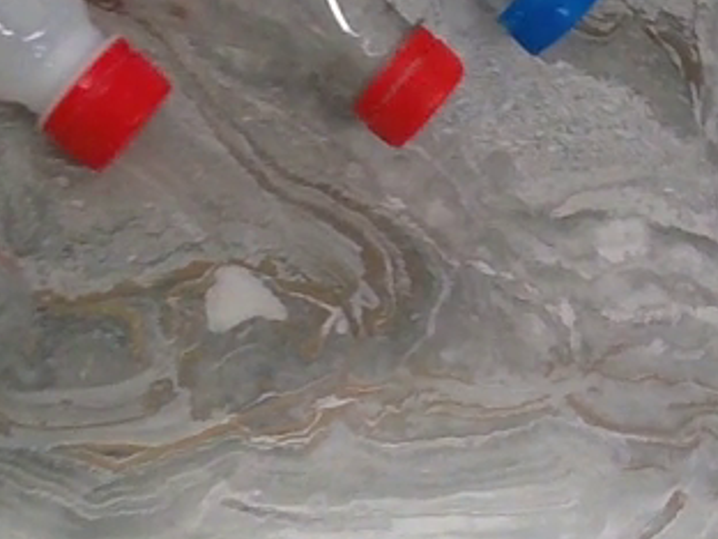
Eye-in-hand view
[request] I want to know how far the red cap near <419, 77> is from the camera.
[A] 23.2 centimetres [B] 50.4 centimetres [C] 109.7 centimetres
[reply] [A] 23.2 centimetres
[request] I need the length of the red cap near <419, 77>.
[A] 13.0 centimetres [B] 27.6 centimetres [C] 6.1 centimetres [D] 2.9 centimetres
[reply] [D] 2.9 centimetres
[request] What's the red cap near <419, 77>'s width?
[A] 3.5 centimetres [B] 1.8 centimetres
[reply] [B] 1.8 centimetres
